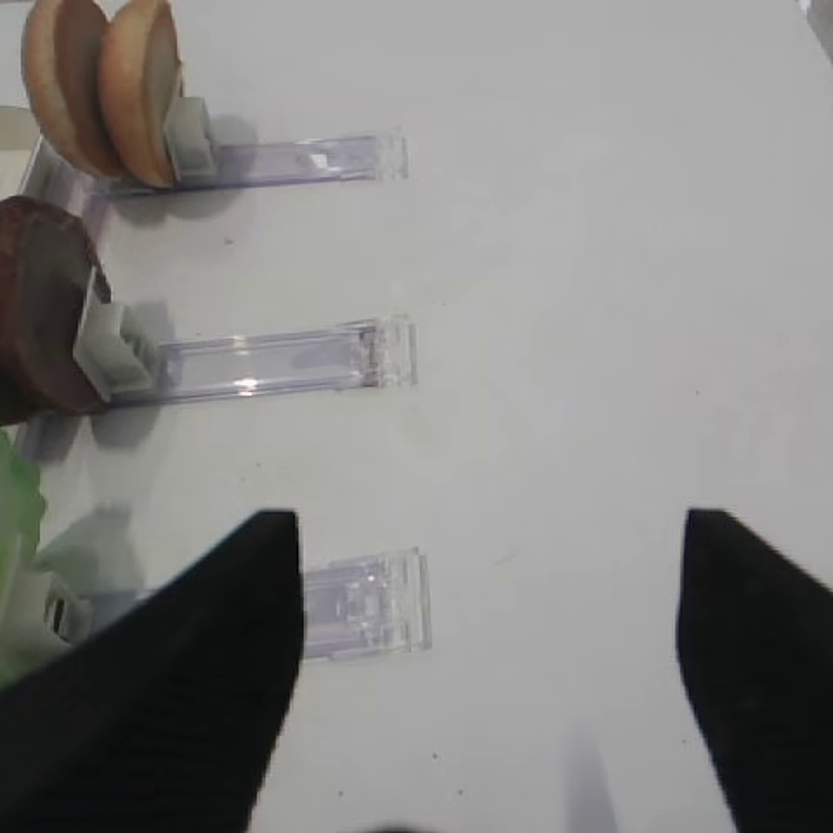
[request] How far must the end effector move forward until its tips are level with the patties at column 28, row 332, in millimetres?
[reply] About 204 millimetres, forward only.
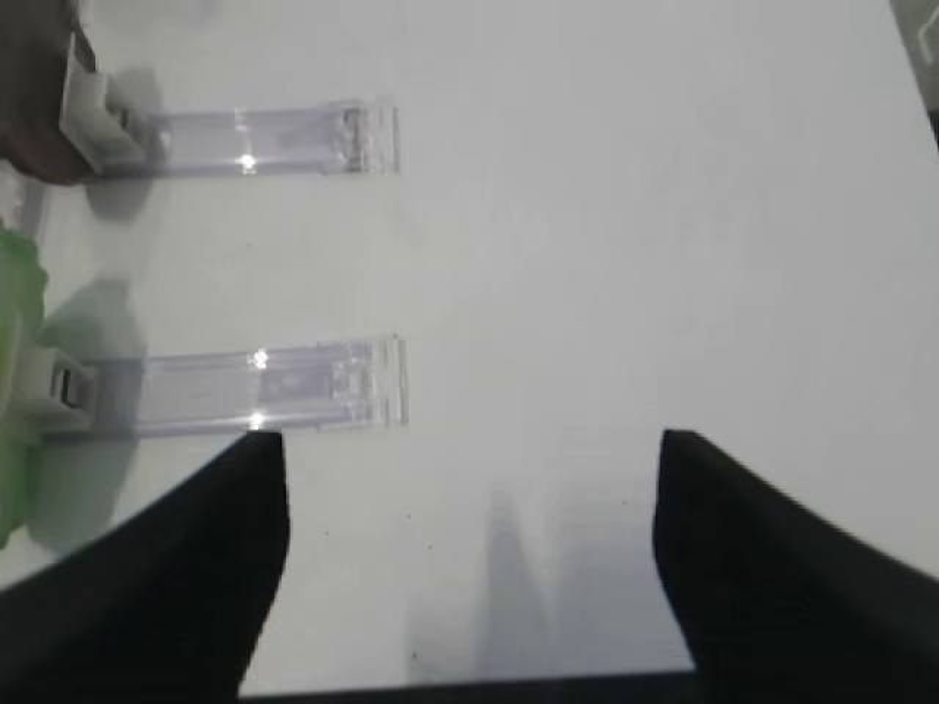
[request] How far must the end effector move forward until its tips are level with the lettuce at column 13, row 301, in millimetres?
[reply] About 150 millimetres, forward only.
